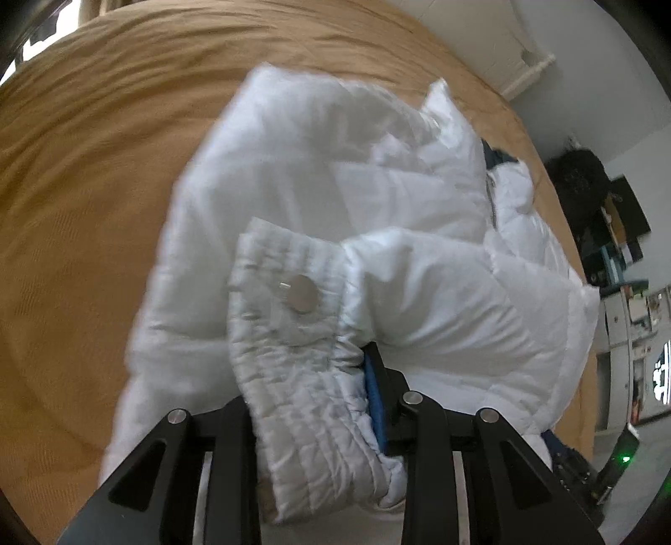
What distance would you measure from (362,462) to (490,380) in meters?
0.133

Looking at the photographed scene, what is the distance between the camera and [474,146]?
234 millimetres

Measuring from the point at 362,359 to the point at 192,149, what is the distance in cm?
15.1

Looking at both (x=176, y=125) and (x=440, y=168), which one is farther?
(x=440, y=168)

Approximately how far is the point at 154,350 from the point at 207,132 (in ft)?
0.447

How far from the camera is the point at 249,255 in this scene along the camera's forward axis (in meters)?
0.094

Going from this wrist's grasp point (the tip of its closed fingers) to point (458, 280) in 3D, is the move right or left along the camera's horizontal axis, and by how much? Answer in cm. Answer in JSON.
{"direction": "right", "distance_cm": 6.5}

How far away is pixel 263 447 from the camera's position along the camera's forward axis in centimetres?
6.2

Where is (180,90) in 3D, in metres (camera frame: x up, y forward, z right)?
(0.148, 0.132, -0.118)

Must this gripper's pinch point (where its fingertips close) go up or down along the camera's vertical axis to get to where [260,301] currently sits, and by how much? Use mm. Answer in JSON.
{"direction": "up", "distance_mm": 27}

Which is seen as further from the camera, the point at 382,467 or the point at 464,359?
the point at 464,359

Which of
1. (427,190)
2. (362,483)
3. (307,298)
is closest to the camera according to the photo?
(362,483)

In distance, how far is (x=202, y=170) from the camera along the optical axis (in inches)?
3.73

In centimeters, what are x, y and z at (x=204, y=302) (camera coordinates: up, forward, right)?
(-0.8, 8.5, -4.6)

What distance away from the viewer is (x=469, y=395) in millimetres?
137

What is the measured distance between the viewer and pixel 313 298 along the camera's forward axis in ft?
0.337

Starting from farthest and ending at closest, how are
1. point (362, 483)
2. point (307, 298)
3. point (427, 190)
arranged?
point (427, 190)
point (307, 298)
point (362, 483)

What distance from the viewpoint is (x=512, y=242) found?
23.8 centimetres

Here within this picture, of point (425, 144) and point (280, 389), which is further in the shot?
point (425, 144)

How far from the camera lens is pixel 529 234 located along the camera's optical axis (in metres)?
0.259

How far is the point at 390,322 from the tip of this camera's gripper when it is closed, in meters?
0.034

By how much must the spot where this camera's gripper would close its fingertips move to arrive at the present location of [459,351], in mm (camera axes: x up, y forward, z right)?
(-6, 1, 74)

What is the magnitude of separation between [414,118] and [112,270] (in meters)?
0.249

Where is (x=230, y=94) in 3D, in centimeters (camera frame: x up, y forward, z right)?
(14.5, 15.0, -7.9)

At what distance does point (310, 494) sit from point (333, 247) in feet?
0.316

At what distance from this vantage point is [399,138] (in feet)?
0.564

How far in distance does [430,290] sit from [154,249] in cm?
13.7
